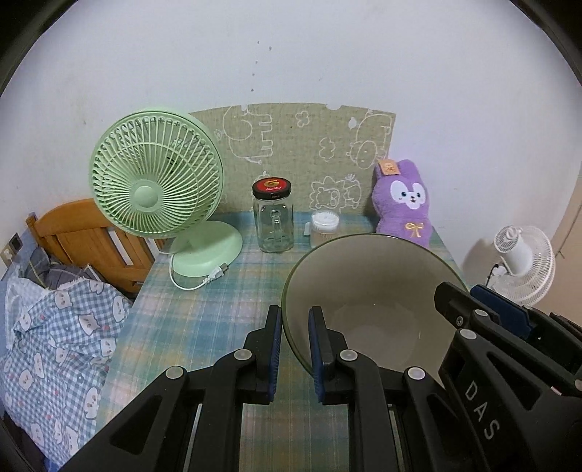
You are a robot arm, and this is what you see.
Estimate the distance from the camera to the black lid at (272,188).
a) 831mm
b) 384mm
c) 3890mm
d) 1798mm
b
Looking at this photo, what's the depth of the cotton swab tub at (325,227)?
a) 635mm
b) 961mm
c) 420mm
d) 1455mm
c
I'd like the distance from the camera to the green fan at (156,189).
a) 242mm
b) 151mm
a
